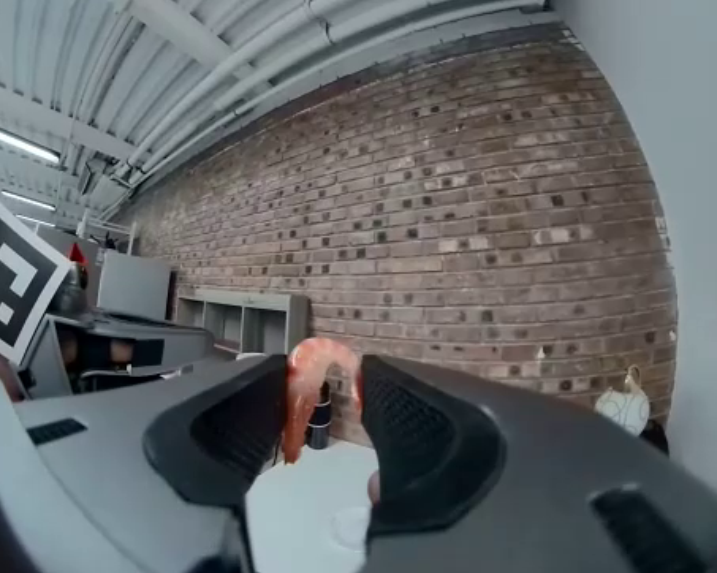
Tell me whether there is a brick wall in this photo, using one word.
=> Yes
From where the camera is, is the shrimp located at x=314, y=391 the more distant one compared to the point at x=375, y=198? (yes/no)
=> no
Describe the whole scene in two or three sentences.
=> A gripper with black, textured fingertips holds a pink and orange shrimp-shaped item in front of the camera. Behind it are a white surface with a dark bottle-like object on it, a grey shelving unit and a large brick wall. White pipes run along the top of the wall beneath a corrugated ceiling with strip lights, and part of a black-and-white marker shows at the left edge.
